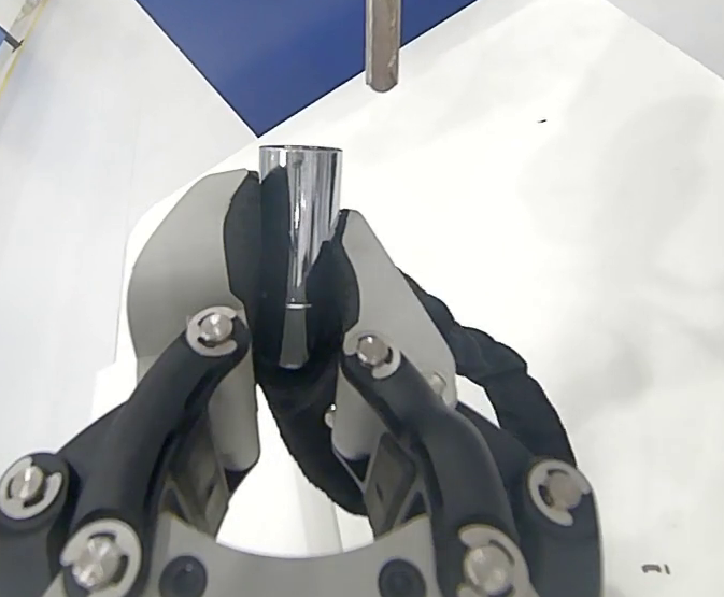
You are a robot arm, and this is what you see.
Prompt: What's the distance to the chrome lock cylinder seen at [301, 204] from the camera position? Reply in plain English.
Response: The chrome lock cylinder seen at [301, 204] is at a depth of 4.3 inches.

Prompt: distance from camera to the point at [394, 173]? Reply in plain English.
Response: The distance from the camera to the point at [394, 173] is 19.3 inches.

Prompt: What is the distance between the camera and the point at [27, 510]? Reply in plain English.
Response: In camera coordinates, the point at [27, 510] has a depth of 2.7 inches.

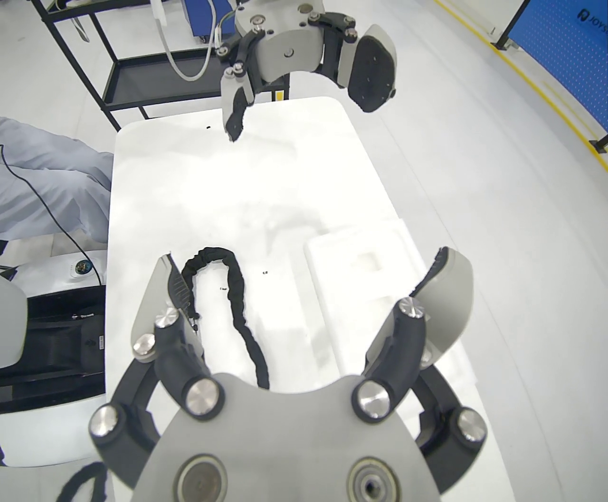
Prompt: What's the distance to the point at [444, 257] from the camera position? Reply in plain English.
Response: The point at [444, 257] is at a depth of 3.6 inches.

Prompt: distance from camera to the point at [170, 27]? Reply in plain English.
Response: The distance from the camera to the point at [170, 27] is 68.1 inches.

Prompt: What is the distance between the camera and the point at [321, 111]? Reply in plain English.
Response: In camera coordinates, the point at [321, 111] has a depth of 23.3 inches.

